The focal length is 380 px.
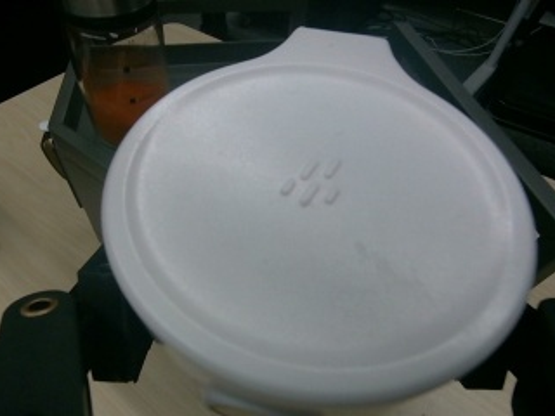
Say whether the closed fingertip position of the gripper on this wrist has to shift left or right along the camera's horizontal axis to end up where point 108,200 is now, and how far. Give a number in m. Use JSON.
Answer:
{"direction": "left", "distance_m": 0.033}

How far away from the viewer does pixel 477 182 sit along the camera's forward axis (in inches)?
3.15

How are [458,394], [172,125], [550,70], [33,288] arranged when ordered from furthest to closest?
[550,70]
[33,288]
[458,394]
[172,125]

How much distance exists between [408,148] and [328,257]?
33mm

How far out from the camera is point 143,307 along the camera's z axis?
61 mm

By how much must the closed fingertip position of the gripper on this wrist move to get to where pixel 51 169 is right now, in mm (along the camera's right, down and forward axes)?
(-253, -50, 288)

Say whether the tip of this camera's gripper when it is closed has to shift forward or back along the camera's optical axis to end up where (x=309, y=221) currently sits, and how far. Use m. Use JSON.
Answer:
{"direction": "back", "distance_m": 0.040}

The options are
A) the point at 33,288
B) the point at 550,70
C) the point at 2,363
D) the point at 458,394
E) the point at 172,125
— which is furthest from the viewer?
the point at 550,70

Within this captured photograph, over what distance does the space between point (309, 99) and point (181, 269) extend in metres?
0.050

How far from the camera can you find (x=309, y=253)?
2.71 inches

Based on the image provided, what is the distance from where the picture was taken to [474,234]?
0.074 m

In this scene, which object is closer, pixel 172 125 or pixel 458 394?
pixel 172 125

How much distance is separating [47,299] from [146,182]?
0.096 ft

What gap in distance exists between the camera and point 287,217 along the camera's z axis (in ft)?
0.239

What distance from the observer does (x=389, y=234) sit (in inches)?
2.85

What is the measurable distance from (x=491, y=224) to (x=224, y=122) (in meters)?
0.058

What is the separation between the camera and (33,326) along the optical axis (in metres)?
0.062

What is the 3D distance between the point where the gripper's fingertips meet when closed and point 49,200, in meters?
0.351

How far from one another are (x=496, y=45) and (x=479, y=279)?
2.780 meters

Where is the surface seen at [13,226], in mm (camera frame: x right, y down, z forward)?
(-258, 18, 347)

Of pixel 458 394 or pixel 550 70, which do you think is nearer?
pixel 458 394

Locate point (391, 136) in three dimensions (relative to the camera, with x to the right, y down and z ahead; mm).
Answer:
(25, -16, 85)

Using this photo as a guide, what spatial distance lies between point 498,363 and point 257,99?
0.076 m

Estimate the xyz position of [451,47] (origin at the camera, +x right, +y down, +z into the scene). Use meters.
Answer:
(1.097, -1.016, 2.466)

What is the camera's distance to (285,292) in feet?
0.212

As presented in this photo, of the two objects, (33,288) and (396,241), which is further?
(33,288)

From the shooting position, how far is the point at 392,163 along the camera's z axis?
8.2 centimetres
